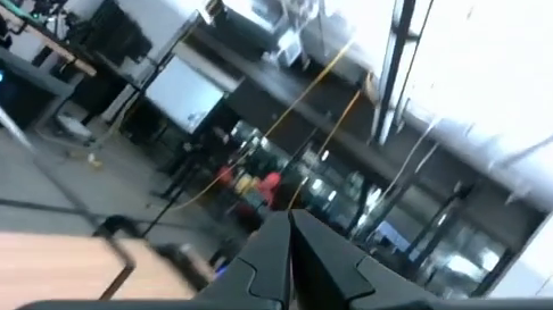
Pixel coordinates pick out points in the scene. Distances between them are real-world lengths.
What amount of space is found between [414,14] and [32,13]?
97.49 inches

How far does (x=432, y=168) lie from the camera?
351.3 cm

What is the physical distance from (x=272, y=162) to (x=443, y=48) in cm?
173.6

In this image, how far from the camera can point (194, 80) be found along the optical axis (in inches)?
149.60

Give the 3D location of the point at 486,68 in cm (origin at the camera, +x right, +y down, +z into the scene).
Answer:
(156.1, -64.4, 284.0)

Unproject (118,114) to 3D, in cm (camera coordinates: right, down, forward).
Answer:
(-171.2, -44.4, 390.3)

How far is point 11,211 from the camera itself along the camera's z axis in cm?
185.9

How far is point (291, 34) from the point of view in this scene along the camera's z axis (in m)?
3.92

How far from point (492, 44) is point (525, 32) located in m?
0.22

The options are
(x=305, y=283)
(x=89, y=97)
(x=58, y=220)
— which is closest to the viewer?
(x=305, y=283)

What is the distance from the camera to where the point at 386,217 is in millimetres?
3358

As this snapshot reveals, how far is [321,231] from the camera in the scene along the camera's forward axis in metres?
0.09

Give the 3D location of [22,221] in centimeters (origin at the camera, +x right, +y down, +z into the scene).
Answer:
(-134.3, 35.4, 184.6)

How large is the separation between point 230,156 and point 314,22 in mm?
1534

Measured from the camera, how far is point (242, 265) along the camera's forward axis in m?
0.07

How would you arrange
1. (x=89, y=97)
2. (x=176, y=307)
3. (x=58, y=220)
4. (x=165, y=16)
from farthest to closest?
(x=165, y=16) → (x=89, y=97) → (x=58, y=220) → (x=176, y=307)

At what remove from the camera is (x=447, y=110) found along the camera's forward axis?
345.2 centimetres

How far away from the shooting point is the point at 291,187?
11.492ft

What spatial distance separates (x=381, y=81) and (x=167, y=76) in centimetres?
213.1

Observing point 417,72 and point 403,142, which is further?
point 403,142

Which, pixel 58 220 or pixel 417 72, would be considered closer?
pixel 58 220

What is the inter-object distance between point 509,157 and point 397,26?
1.83 metres

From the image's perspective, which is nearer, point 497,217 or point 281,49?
point 497,217
